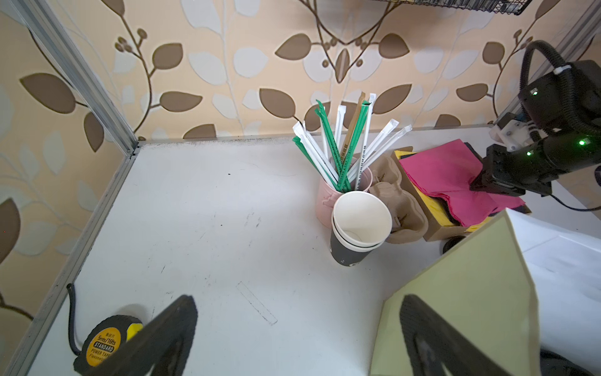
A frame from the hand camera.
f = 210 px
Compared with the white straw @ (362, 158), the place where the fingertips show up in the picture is lower.
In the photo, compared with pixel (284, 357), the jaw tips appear higher.
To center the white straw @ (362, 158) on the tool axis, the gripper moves 118 millimetres right and 39 millimetres down.
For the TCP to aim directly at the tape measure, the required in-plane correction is 257 millimetres left and 211 millimetres down.
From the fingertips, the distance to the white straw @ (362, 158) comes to 327 millimetres.
